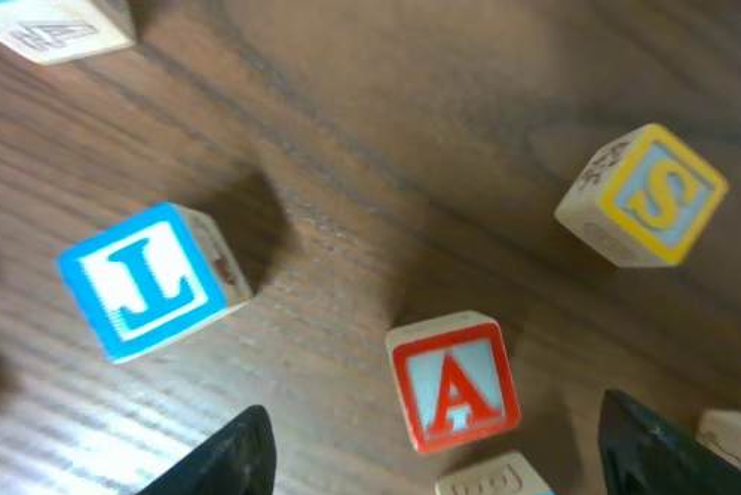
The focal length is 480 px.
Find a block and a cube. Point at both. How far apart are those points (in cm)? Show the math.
Block: at (639, 205), depth ≈ 13.3 cm
Cube: at (153, 277), depth ≈ 11.6 cm
Gap in the image plane ≈ 12.7 cm
Depth gap = 13.3 - 11.6 = 1.7 cm
Distance = √(gap in the image plane² + depth gap²) = √(12.7² + 1.7²) = 12.8 cm
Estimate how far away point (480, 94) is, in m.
0.16
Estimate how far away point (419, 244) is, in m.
0.15
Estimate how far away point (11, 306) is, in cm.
14.0
